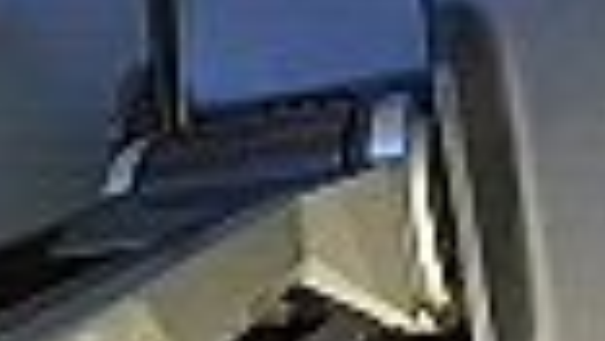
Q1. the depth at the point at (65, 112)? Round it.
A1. 0.53m

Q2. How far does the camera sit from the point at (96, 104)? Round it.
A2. 0.52m

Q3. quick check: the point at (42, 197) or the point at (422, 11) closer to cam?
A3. the point at (422, 11)

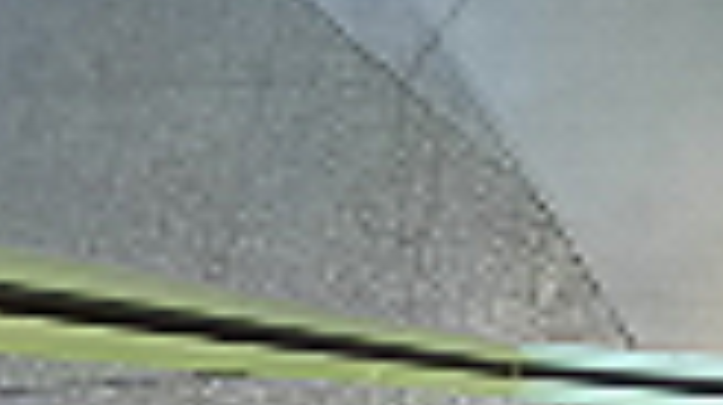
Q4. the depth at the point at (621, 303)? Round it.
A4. 1.02m

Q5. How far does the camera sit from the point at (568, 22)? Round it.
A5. 1.16m

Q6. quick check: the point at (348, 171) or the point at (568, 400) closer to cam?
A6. the point at (568, 400)

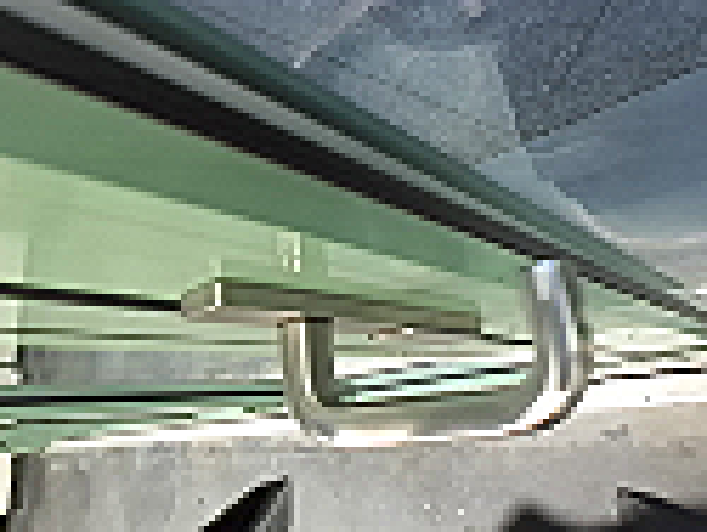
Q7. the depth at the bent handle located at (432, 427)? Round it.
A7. 0.17m

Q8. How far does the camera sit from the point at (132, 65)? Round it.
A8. 0.13m

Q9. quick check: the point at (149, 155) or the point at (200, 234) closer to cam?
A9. the point at (149, 155)

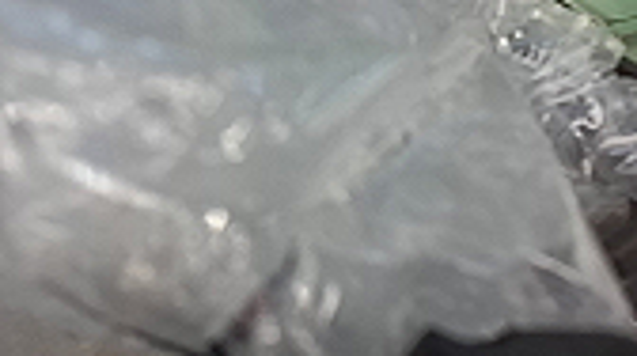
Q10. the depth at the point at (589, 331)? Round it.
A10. 0.09m

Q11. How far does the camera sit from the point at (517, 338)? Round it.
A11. 0.08m

